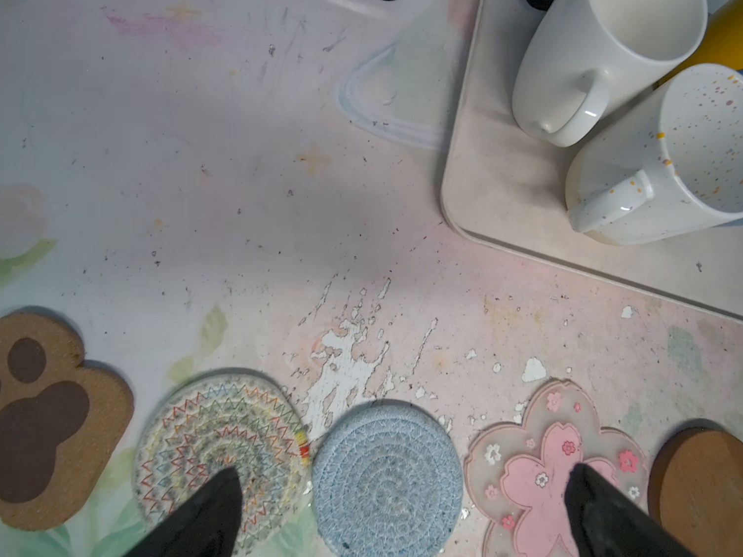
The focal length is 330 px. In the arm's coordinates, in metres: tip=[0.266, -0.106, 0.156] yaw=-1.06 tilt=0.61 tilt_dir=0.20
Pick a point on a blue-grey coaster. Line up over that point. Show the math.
Blue-grey coaster: at (386, 477)
Spot straight below the gripper: (355, 385)
Gap right in the image ≈ 0.022 m
Gap up in the image ≈ -0.058 m
Image right, in the arm's axes = (cos(yaw), sin(yaw)) = (cos(-1.06), sin(-1.06)) = (0.489, -0.872)
Image up, in the arm's axes = (-sin(yaw), cos(yaw)) = (0.872, 0.489)
Move = gap right * image right + gap up * image up = 0.022 * (0.489, -0.872) + (-0.058) * (0.872, 0.489) = (-0.040, -0.048) m
New position = tip + move = (0.266, -0.106) + (-0.040, -0.048) = (0.226, -0.154) m
Distance to move = sqrt((-0.040)^2 + (-0.048)^2) = 0.062 m
Lined up already (within 0.02 m)? 0.062 >= 0.02, so no
